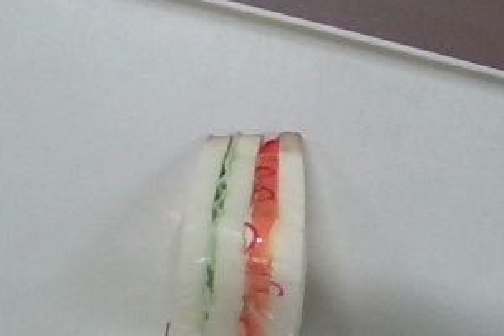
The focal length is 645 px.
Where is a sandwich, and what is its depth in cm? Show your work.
Position in the image: (235, 303)
Edges: (174, 288), (302, 307)
Size in the image = sqrt((302 - 174)^2 + (307 - 288)^2) = 129 px
True size: about 5.0 cm
Distance from the camera = focal length * true size / size in the image = 645 * 5.0 / 129 = 25.0 cm
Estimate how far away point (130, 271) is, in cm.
31.5
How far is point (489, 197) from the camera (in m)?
0.31
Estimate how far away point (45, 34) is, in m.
0.30
